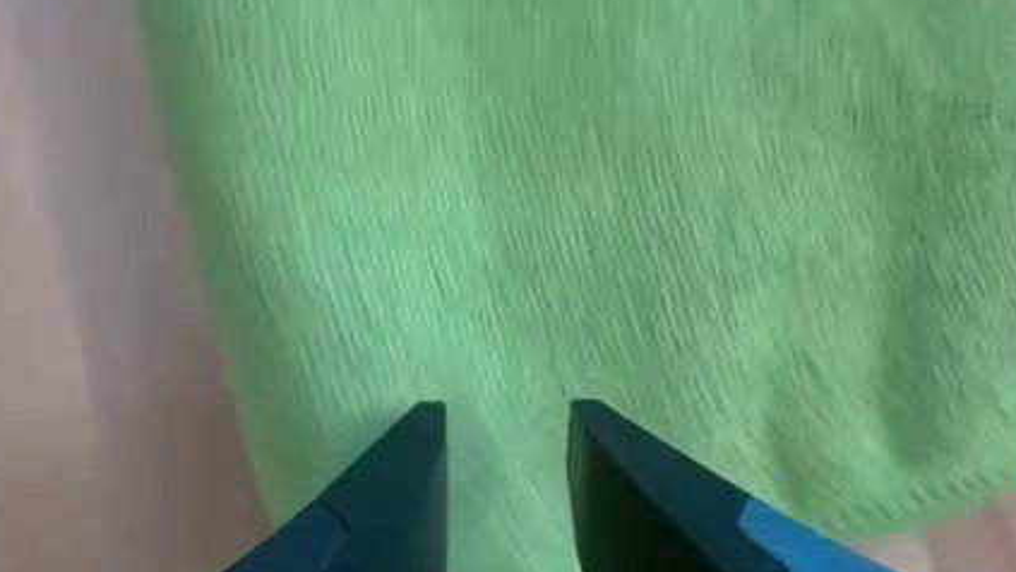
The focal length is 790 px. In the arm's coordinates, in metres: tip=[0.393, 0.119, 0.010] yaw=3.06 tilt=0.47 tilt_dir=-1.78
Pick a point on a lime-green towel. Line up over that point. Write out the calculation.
Lime-green towel: pixel (702, 143)
Where the gripper would land: (497, 428)
Gap right in the picture ≈ 0.036 m
Gap up in the picture ≈ 0.048 m
Picture right, in the arm's axes = (cos(yaw), sin(yaw)) = (cos(3.06), sin(3.06)) = (-0.997, 0.082)
Picture up, in the arm's axes = (-sin(yaw), cos(yaw)) = (-0.082, -0.997)
Move = gap right × picture right + gap up × picture up = 0.036 × (-0.997, 0.082) + 0.048 × (-0.082, -0.997) = (-0.040, -0.045) m
Target = tip + move = (0.393, 0.119) + (-0.040, -0.045) = (0.353, 0.074) m
Distance to move = √((-0.040)² + (-0.045)²) = 0.060 m
Lined up before the move (within 0.02 m)? 0.060 ≥ 0.02, so no
